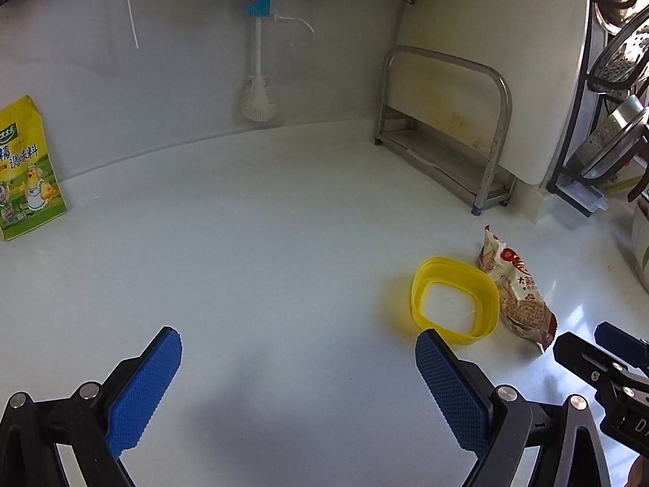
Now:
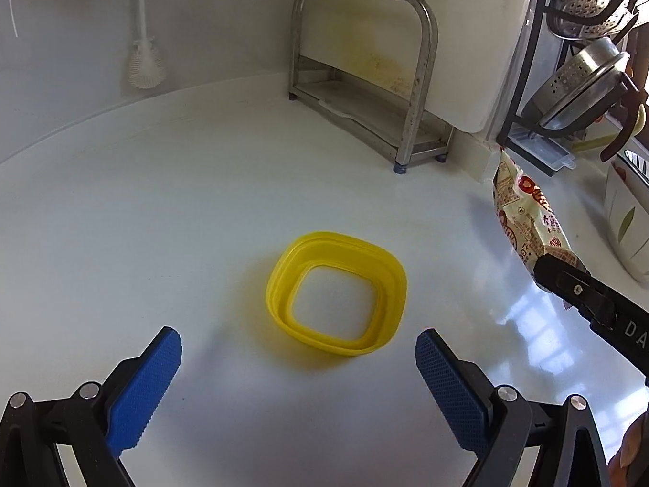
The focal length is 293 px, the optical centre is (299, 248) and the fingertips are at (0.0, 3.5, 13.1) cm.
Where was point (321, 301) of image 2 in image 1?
[438, 308]
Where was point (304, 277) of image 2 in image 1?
[427, 290]
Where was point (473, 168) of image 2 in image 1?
[528, 212]
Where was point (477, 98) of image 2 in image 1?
[539, 158]
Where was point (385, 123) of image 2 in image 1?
[462, 172]
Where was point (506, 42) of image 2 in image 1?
[560, 112]
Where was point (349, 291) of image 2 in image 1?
[457, 301]
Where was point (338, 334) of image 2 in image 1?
[454, 330]
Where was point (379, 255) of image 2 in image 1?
[478, 275]
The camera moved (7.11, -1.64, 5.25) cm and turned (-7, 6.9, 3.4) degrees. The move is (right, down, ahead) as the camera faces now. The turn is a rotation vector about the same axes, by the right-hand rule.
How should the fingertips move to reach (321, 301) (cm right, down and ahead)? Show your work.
Same point in image 1: (438, 308)
Lens distortion: too large to triangulate
Depth ≈ 16.6 cm
Right of the camera = (x - centre x) · depth / focal length = (321 - 299) · 16.6 / 293 = 1.2 cm
Down from the camera = (y - centre y) · depth / focal length = (301 - 248) · 16.6 / 293 = 3.0 cm
Offset = (right, down, depth) - fingertips = (1.2, 3.0, 16.6) - (0.0, 3.5, 13.1) = (1.2, -0.5, 3.5) cm
If I closed now, would that point be between the fingertips? no
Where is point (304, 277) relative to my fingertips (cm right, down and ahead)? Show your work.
Same point in image 1: (427, 290)
Lens distortion: too large to triangulate
Depth ≈ 17.6 cm
Right of the camera = (x - centre x) · depth / focal length = (304 - 299) · 17.6 / 293 = 0.3 cm
Down from the camera = (y - centre y) · depth / focal length = (277 - 248) · 17.6 / 293 = 1.7 cm
Offset = (right, down, depth) - fingertips = (0.3, 1.7, 17.6) - (0.0, 3.5, 13.1) = (0.3, -1.8, 4.5) cm
If I closed now, would that point be between the fingertips? no
